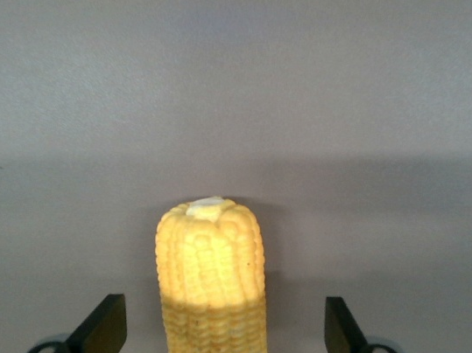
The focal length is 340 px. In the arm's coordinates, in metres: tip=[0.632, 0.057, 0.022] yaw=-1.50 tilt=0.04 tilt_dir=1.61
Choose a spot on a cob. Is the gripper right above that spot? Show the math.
Cob: pixel (211, 294)
Going straight down, the gripper lands at: (228, 304)
Offset right in the image: about -0.005 m
Offset up in the image: about 0.014 m
Image right, in the arm's axes = (cos(yaw), sin(yaw)) = (cos(-1.50), sin(-1.50)) = (0.071, -0.997)
Image up, in the arm's axes = (-sin(yaw), cos(yaw)) = (0.997, 0.071)
Move = offset right * image right + offset up * image up = -0.005 * (0.071, -0.997) + 0.014 * (0.997, 0.071) = (0.014, 0.006) m
Goal = tip + move = (0.632, 0.057) + (0.014, 0.006) = (0.646, 0.063) m
Distance to move = sqrt(0.014^2 + 0.006^2) = 0.015 m
Lined up (within 0.02 m)? 0.015 < 0.02, so yes
